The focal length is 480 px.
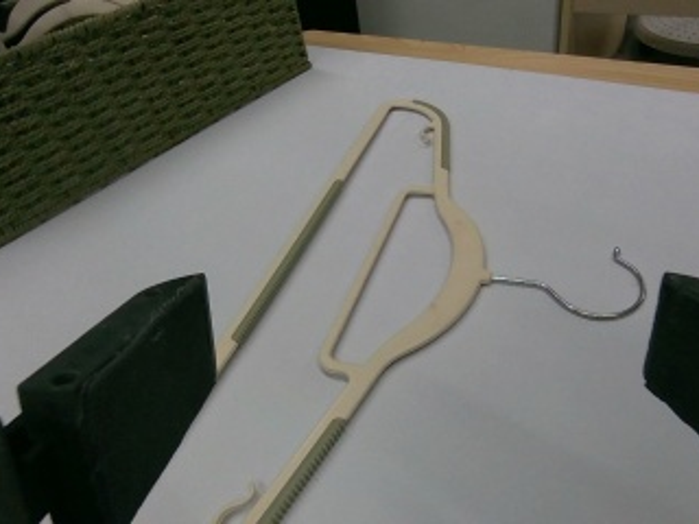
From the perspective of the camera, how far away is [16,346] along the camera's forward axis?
0.302 metres

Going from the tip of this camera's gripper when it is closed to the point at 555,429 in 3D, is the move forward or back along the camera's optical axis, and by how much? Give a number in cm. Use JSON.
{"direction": "forward", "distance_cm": 7.9}

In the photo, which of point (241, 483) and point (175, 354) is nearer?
point (175, 354)

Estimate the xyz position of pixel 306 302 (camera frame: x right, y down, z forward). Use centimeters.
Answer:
(-2.4, 2.3, 27.6)

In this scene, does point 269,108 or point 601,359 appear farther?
point 269,108

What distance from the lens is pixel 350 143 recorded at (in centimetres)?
40.4

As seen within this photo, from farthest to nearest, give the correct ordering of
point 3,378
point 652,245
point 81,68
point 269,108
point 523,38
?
point 523,38
point 269,108
point 81,68
point 3,378
point 652,245

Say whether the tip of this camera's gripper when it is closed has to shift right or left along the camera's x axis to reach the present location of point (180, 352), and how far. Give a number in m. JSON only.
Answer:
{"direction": "left", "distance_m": 0.045}

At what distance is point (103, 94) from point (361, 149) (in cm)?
21.8

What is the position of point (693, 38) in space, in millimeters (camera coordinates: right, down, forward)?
(1132, -738, 1466)

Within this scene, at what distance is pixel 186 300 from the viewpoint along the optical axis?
8.2 centimetres

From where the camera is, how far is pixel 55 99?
0.382 meters

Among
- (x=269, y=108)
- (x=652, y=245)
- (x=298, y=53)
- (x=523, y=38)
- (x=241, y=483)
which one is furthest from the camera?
(x=523, y=38)

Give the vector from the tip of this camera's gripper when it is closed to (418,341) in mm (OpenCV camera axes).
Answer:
(17, 33, 125)

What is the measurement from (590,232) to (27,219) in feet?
1.368

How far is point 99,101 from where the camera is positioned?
404 millimetres

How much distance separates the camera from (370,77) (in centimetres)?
50.0

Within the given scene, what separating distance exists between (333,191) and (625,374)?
0.721 feet

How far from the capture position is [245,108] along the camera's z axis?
19.71 inches

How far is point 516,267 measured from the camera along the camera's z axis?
10.26 inches

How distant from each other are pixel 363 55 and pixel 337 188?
0.917ft

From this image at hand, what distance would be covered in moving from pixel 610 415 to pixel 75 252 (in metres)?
0.364

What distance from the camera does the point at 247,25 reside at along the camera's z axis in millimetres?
476

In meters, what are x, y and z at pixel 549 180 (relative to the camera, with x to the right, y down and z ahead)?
(0.136, -0.056, 0.311)

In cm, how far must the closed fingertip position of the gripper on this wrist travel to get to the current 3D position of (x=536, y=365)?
13.1

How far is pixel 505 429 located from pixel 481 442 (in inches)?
0.47
